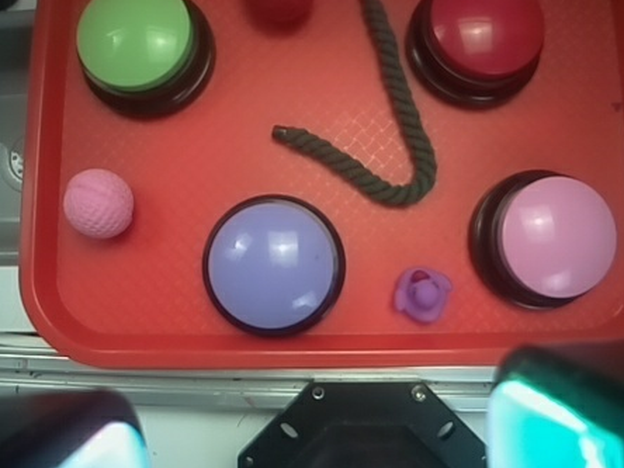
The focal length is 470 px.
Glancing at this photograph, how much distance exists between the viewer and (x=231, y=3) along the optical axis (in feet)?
1.049

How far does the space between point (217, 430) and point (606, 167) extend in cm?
31.3

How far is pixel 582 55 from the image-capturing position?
0.313m

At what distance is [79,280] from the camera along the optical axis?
0.981 feet

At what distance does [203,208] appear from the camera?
0.304 metres

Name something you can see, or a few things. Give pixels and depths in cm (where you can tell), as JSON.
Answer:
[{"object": "dark green rope", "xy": [413, 137]}, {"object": "small purple duck", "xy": [422, 294]}, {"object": "red tray", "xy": [350, 340]}, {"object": "lavender-blue button", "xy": [274, 264], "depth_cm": 25.9}, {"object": "pink button", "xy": [554, 238]}, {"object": "green button", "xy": [142, 42], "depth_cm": 28.5}]

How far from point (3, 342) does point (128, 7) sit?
23.3 centimetres

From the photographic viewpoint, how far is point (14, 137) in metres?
0.320

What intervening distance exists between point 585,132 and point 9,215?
1.307ft

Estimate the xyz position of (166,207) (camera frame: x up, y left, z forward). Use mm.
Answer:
(17, 95, 304)

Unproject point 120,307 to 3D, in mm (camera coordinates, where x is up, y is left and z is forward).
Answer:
(-47, 123, 297)

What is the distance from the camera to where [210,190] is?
1.000ft

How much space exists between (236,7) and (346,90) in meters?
0.095

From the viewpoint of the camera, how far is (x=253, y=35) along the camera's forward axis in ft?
1.038

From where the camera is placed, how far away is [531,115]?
308 millimetres
